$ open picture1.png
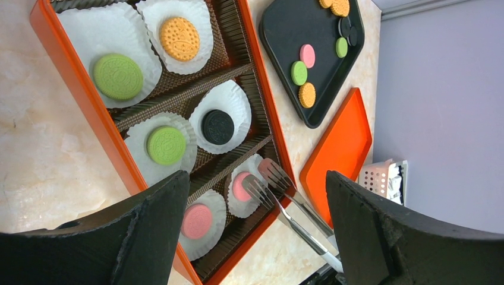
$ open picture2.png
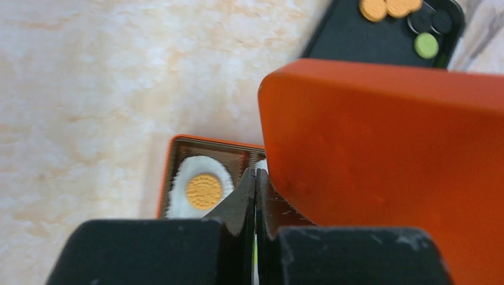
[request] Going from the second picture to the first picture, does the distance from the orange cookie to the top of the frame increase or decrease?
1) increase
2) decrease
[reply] 2
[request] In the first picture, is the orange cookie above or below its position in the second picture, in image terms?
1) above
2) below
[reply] 1
